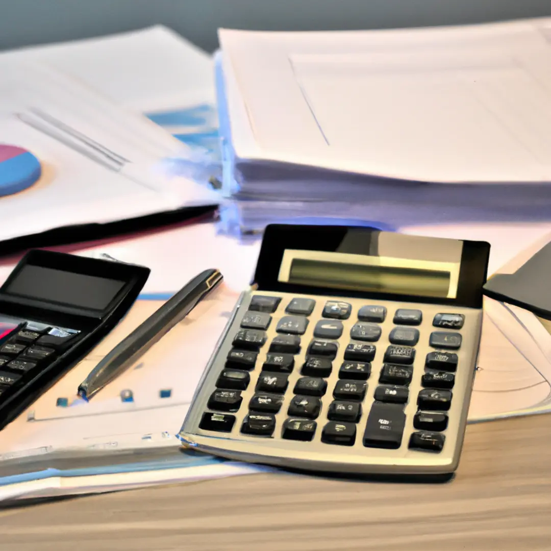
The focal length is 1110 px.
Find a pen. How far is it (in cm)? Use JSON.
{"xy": [149, 332], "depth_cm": 60.4}
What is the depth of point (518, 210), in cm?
71.1
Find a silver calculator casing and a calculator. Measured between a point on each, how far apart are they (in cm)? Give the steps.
Silver calculator casing: at (317, 448), depth ≈ 51.6 cm
Calculator: at (346, 354), depth ≈ 56.5 cm
Offset across the image ≈ 4.4 cm
Depth offset = 56.5 − 51.6 = 4.9 cm
Straight-line distance = √(offset across the image² + depth offset²) = √(4.4² + 4.9²) = 6.6 cm
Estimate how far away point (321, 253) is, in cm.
63.4
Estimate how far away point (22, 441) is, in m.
0.537
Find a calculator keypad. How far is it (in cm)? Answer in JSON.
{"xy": [340, 377], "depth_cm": 55.3}
